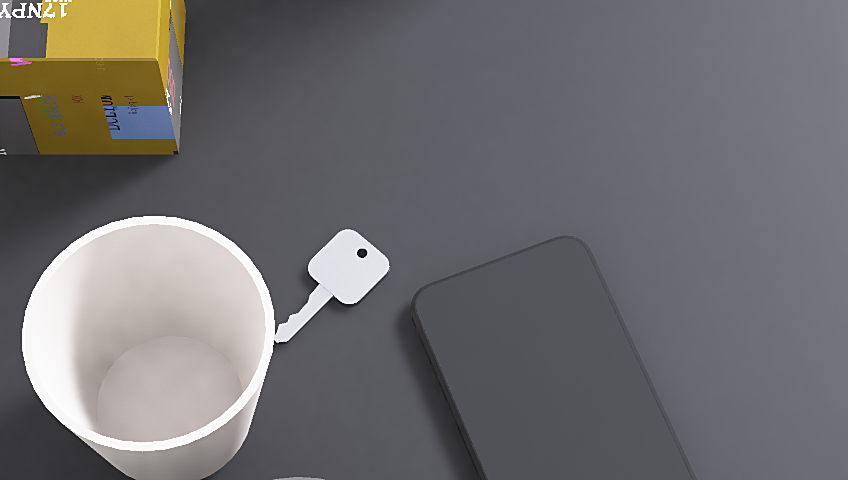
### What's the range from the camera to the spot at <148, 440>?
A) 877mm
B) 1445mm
A

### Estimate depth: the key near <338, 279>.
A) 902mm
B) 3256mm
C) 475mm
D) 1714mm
A

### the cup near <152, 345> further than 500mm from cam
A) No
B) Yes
B

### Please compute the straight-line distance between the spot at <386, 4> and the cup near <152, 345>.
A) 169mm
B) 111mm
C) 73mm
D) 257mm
A

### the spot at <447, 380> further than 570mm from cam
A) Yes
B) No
A

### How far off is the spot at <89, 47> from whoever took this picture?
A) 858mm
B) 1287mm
A

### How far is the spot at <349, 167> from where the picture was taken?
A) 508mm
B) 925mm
B

